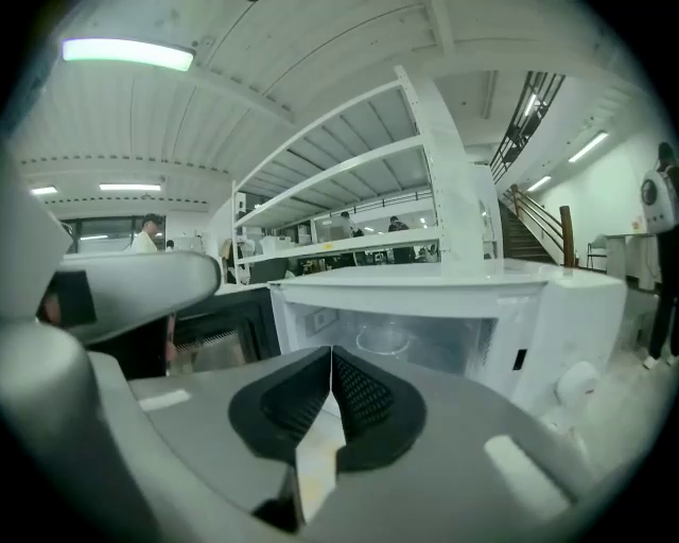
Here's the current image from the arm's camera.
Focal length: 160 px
- Is point (267,221) in excess of 3 ft from the lens? Answer in JSON.
- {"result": true}
- Is point (423,203) in excess of 13 ft from the lens? Answer in JSON.
- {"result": true}
- Is point (272,264) in excess of 2 ft from the lens? Answer in JSON.
- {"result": true}
- Is point (210,187) in excess of 6.8 ft from the lens? Answer in JSON.
- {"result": true}
- Is point (468,222) in excess of 1.4 ft from the lens? Answer in JSON.
- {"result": true}
- Is point (209,152) in excess of 4 ft from the lens? Answer in JSON.
- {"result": true}
- From the camera, how far is point (314,145) (feet)? Answer in JSON.
- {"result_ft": 3.6}
- Estimate, in the real 3D scene, the distance from point (314,145) to point (468,222). I need it in feet. Answer in JSON.
- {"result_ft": 4.0}
